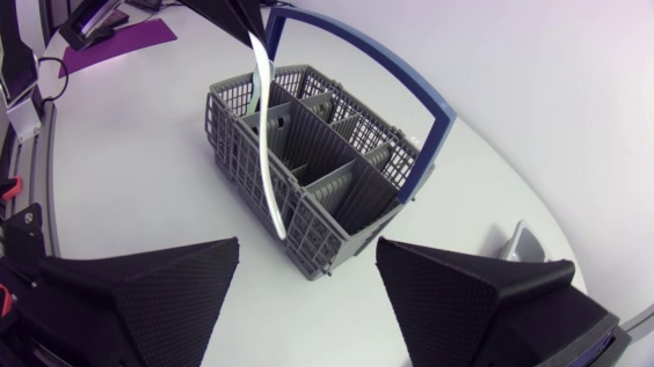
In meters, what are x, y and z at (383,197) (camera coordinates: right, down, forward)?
(0.052, 0.013, 0.241)

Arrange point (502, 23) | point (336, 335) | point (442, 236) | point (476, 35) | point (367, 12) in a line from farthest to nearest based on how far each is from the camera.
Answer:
point (367, 12) → point (476, 35) → point (502, 23) → point (442, 236) → point (336, 335)

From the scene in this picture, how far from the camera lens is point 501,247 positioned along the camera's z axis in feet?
1.290

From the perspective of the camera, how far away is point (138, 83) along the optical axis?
39.7 cm

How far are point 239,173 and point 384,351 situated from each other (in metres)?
0.257

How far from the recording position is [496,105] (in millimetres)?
578

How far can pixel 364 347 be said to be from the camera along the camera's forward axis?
242 mm

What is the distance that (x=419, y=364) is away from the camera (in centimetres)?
6.9

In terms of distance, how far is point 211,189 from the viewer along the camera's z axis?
313 millimetres

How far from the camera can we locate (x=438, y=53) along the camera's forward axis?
63.7 centimetres

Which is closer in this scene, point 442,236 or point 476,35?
point 442,236

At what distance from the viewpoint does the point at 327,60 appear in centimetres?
63.7

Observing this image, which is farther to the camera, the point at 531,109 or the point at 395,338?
the point at 531,109

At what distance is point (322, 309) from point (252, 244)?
0.107m

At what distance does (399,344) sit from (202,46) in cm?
71.4

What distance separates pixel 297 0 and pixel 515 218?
1.083 meters

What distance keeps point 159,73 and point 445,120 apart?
0.539 meters

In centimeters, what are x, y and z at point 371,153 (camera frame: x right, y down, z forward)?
(4.6, -3.1, 26.9)

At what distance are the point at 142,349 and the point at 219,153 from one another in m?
0.285

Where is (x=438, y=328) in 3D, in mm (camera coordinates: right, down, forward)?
(32, 41, 62)

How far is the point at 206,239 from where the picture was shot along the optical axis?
0.887 ft

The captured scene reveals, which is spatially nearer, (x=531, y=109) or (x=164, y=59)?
(x=164, y=59)

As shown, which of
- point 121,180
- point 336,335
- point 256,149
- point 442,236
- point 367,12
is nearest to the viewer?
point 256,149
